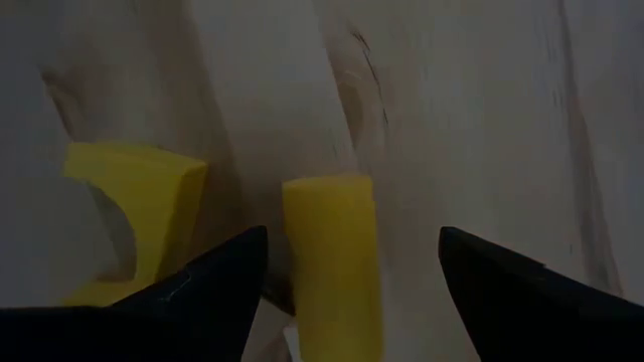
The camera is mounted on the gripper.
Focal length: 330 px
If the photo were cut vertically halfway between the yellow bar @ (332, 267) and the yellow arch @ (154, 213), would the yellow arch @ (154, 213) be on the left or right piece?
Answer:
left
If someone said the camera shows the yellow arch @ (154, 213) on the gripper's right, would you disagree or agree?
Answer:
disagree
